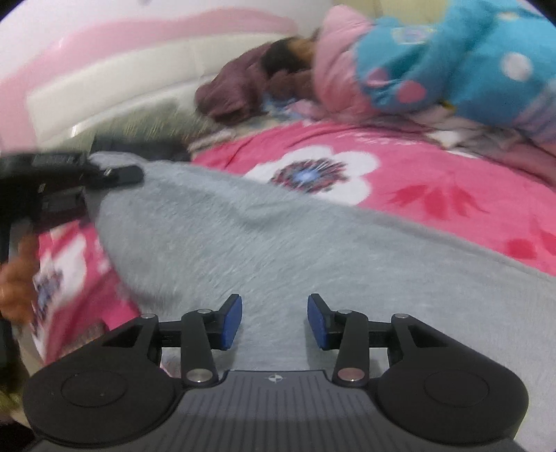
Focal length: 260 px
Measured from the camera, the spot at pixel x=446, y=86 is 14.8in away.
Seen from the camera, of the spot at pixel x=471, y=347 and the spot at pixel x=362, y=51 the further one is the spot at pixel x=362, y=51.
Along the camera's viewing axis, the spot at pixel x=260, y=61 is 30.1in out.
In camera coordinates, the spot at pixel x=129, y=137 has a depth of 19.3in.
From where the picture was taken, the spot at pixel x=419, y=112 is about 18.7in away.
